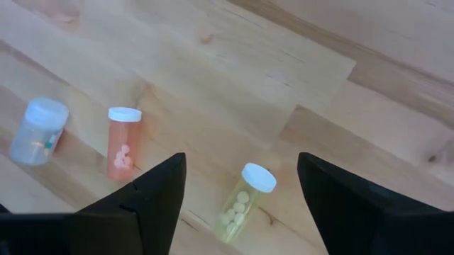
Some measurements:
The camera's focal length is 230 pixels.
Which direction, left or right in the image, do you nudge the orange bottle at 122,146 to move it farther from the yellow bottle at 243,194?
Answer:
Left
If a robot used the orange bottle at 122,146's position as its estimate of where the yellow bottle at 243,194 is, which way would that estimate be off in the image, right or left?
Answer:
Left
